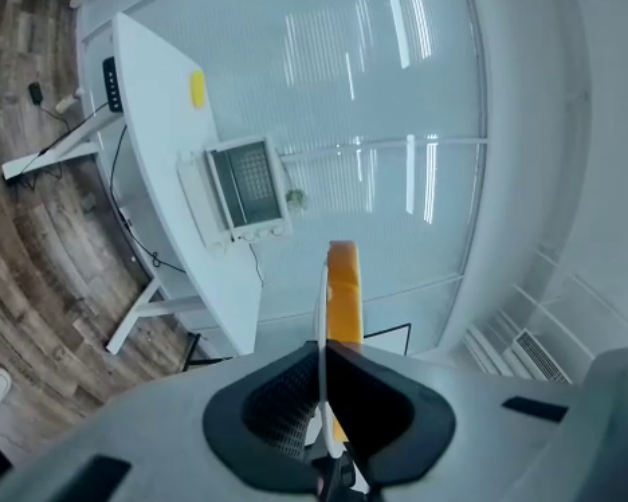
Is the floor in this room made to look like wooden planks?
Yes, the floor has a wood-plank look.

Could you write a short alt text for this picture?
A gripper holds an orange and white item in front of a white desk with a small oven on it, seen sideways through a wide-angle lens.

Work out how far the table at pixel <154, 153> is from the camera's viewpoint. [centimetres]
39.5

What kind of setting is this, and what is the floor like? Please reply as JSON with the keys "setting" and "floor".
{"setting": "indoor room that looks like an office", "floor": "brown wood-look planks"}

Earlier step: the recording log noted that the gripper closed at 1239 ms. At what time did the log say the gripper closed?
The log said the gripper closed at 1239 ms.

